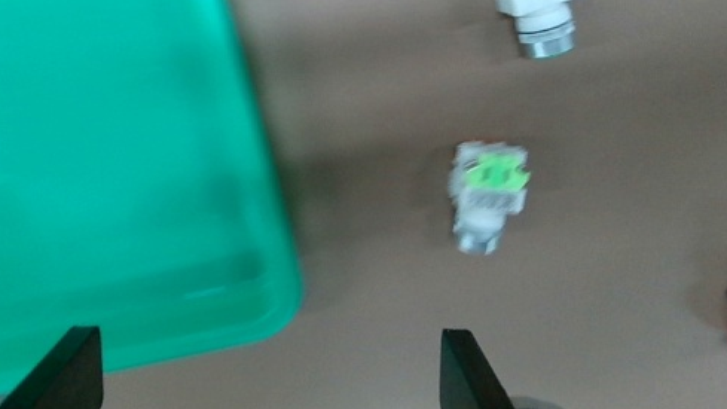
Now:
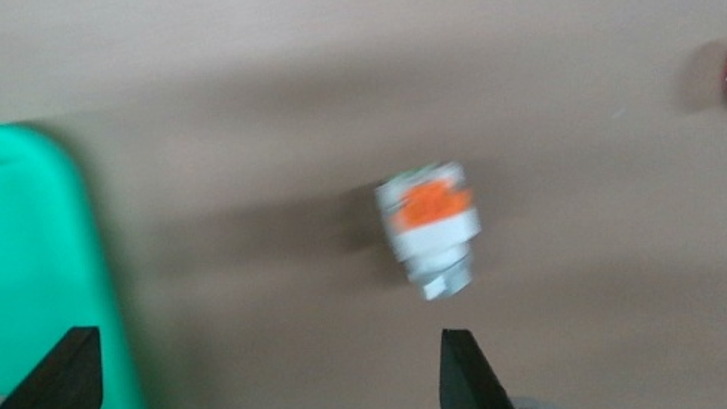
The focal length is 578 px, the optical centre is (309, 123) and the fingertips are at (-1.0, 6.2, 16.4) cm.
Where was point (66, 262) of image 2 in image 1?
[210, 41]
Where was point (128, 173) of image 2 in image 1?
out of view
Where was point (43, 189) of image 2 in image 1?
out of view
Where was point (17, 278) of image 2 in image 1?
[161, 61]
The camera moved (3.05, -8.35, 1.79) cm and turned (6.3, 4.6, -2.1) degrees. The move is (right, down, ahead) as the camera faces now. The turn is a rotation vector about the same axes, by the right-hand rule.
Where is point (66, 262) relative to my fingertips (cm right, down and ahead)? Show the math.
Same point in image 1: (210, 41)
Lens distortion: small
Without the rotation = (210, 41) rotated by (-6.3, -4.6, 2.1) degrees = (165, 100)
Parallax in y = 100 - 262 = -162 px
Pixels from centre = 100 - 123 = -23 px
Depth = (focal length × move down - pixels from centre × move ahead) / parallax = (578 × (-8.35) - (-23) × 1.79) / (-162) = (-4826.3 - (-41.17)) / (-162) = -4785.13 / (-162) = 29.5 cm
Right of the camera ≈ -12.6 cm
Down from the camera ≈ 7.1 cm
From the fingertips = (right, down, depth) - fingertips = (-12.6, 7.1, 29.5) - (-1.0, 6.2, 16.4) = (-11.6, 0.9, 13.1) cm
Would the fingertips close on that exact spot? no
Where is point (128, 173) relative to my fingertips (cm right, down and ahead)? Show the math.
Same point in image 1: out of view, so can't triangulate
Estimated depth ≈ 29.8 cm
Right of the camera = (x - centre x) × depth / focal length = (128 - 309) × 29.8 / 578 = -9.3 cm
Down from the camera = (y - centre y) × depth / focal length = (173 - 123) × 29.8 / 578 = 2.6 cm
From the fingertips = (right, down, depth) - fingertips = (-9.3, 2.6, 29.8) - (-1.0, 6.2, 16.4) = (-8.3, -3.6, 13.4) cm
Would the fingertips close on that exact spot? no
